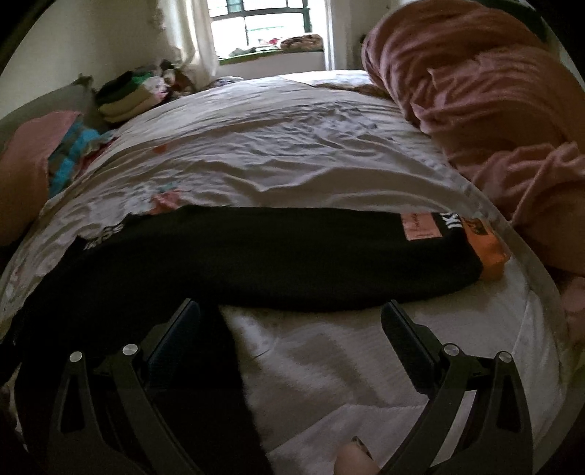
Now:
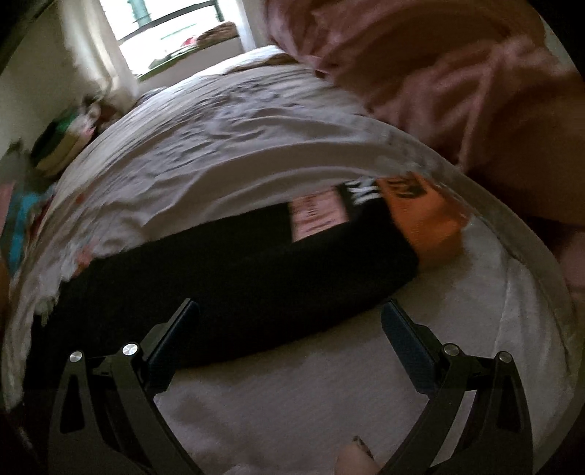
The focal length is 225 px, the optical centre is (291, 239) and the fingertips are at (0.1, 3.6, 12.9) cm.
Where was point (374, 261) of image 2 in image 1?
[457, 264]
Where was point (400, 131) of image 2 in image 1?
[475, 188]
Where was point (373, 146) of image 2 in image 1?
[455, 193]
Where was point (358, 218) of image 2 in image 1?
[449, 237]
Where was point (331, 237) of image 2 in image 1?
[429, 244]
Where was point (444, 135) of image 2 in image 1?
[506, 199]
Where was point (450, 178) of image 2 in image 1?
[503, 228]
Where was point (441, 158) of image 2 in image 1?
[499, 213]
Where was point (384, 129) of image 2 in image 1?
[464, 183]
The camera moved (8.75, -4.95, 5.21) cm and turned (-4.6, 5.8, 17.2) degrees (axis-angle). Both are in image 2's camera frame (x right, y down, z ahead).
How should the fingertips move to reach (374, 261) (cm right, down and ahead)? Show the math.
Match in image 1: (457, 264)
Lens distortion: too large to triangulate
Estimated depth ~ 13.5 cm
Right of the camera ~ 5.3 cm
Down from the camera ~ 1.4 cm
From the fingertips = (right, down, depth) - fingertips = (5.3, 1.4, 13.5) - (0.1, 3.6, 12.9) = (5.2, -2.2, 0.6) cm
Between the fingers? no
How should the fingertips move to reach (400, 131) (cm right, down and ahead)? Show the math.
Match in image 1: (475, 188)
Lens distortion: too large to triangulate
Estimated depth ~ 19.0 cm
Right of the camera ~ 11.1 cm
Down from the camera ~ -11.1 cm
From the fingertips = (right, down, depth) - fingertips = (11.1, -11.1, 19.0) - (0.1, 3.6, 12.9) = (11.0, -14.7, 6.1) cm
Between the fingers? no
